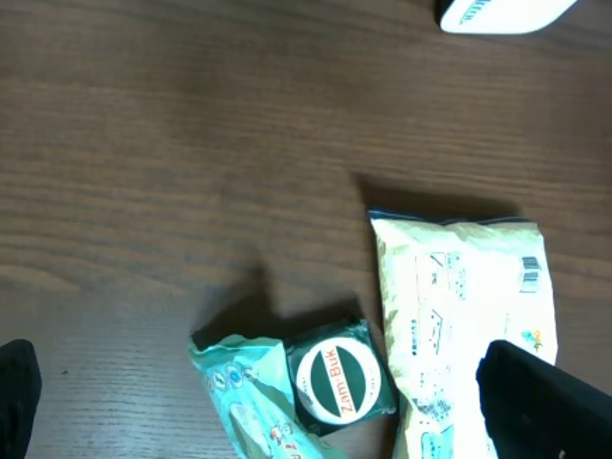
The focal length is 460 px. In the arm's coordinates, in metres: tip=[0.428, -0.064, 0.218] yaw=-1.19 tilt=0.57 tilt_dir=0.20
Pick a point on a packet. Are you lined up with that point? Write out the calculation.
Packet: at (466, 282)
Spot straight below the gripper: (216, 289)
Offset right in the picture ≈ 0.148 m
Offset up in the picture ≈ 0.010 m
Picture right, in the arm's axes = (cos(yaw), sin(yaw)) = (cos(-1.19), sin(-1.19)) = (0.372, -0.928)
Picture up, in the arm's axes = (-sin(yaw), cos(yaw)) = (0.928, 0.372)
Move = offset right × picture right + offset up × picture up = 0.148 × (0.372, -0.928) + 0.010 × (0.928, 0.372) = (0.064, -0.134) m
New position = tip + move = (0.428, -0.064) + (0.064, -0.134) = (0.492, -0.198) m
Distance to move = √(0.064² + (-0.134)²) = 0.148 m
Lined up (within 0.02 m)? 0.148 ≥ 0.02, so no
